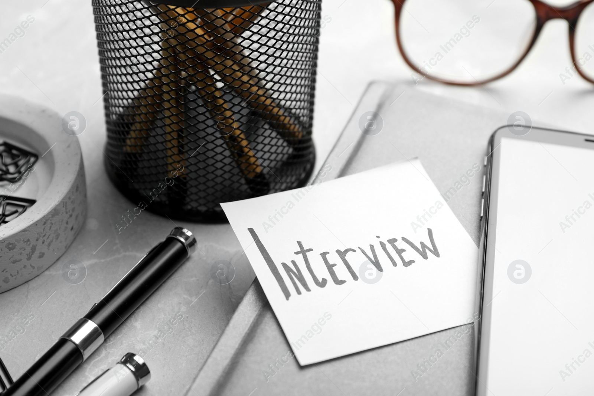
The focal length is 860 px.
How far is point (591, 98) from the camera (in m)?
0.37
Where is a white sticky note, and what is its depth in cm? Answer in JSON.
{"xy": [359, 259], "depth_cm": 27.1}
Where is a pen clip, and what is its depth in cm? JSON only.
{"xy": [133, 268], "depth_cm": 27.7}
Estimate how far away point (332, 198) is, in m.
0.29
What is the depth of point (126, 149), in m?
0.29
